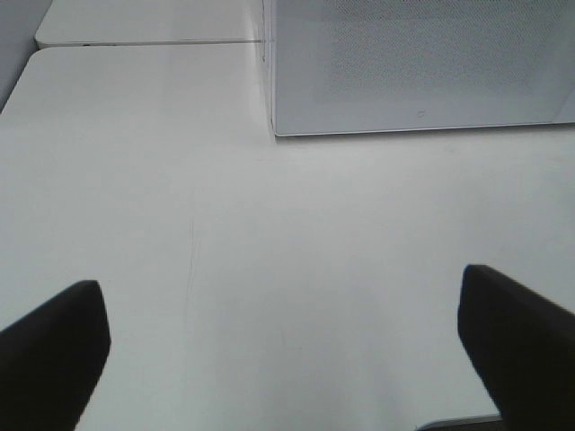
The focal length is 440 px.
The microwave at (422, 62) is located 431 mm from the end effector's fingertips.
